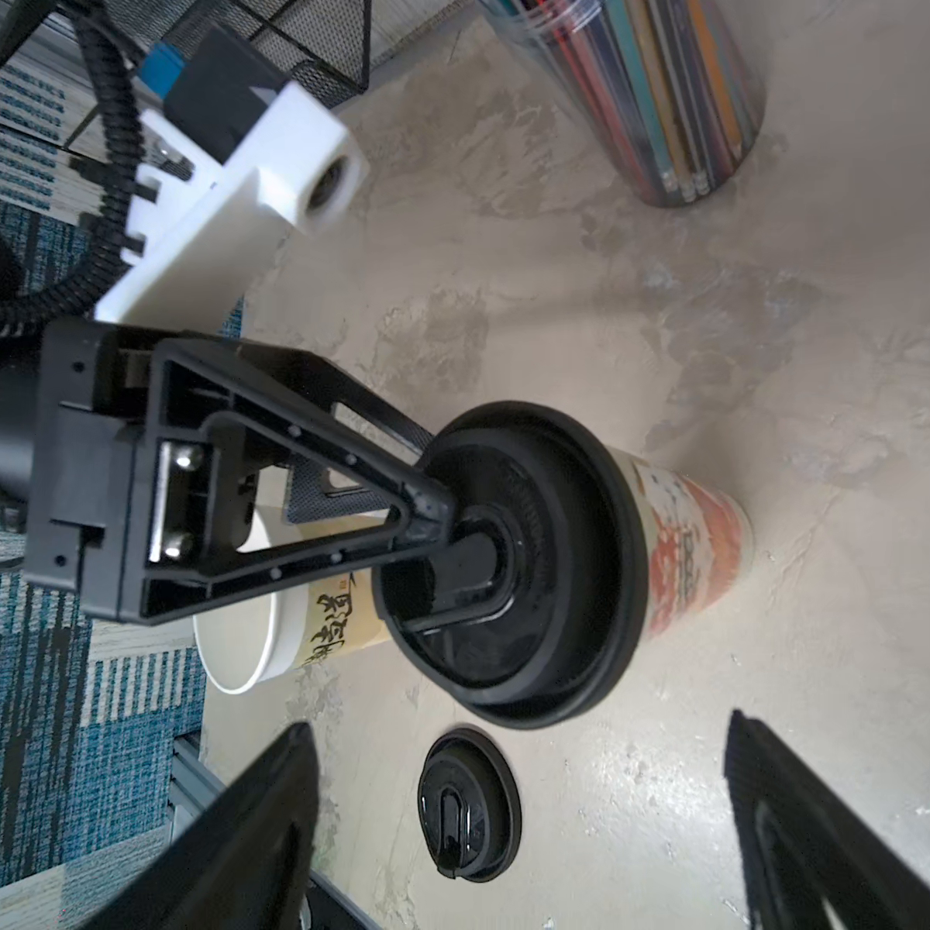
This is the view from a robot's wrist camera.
Q: How far do the fingertips need to slide left or right to match up with the black lid at (467, 786)?
A: 0.039 m to the left
Q: distance camera the black lid at (467, 786)
A: around 0.355 m
Q: Looking at the wrist camera feed, what's the up/down separation between the black lid at (467, 786) and the gripper's pointing line?
A: 0.255 m down
